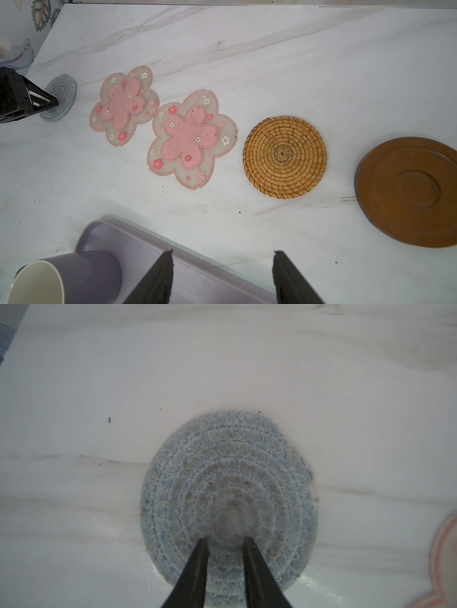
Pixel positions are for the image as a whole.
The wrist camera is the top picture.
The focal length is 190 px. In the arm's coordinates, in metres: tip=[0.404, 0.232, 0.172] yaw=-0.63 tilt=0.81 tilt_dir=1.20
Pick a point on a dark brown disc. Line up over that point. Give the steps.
Dark brown disc: at (420, 191)
Spot straight below the gripper: (255, 240)
Gap right in the image ~ 0.179 m
Gap up in the image ~ 0.051 m
Image right, in the arm's axes = (cos(yaw), sin(yaw)) = (cos(-0.63), sin(-0.63)) = (0.808, -0.589)
Image up, in the arm's axes = (-sin(yaw), cos(yaw)) = (0.589, 0.808)
Move = gap right * image right + gap up * image up = 0.179 * (0.808, -0.589) + 0.051 * (0.589, 0.808) = (0.175, -0.064) m
Goal = tip + move = (0.404, 0.232) + (0.175, -0.064) = (0.579, 0.168) m
Distance to move = sqrt(0.175**2 + (-0.064)**2) = 0.186 m
Lined up before moving (within 0.02 m)? 0.186 >= 0.02, so no
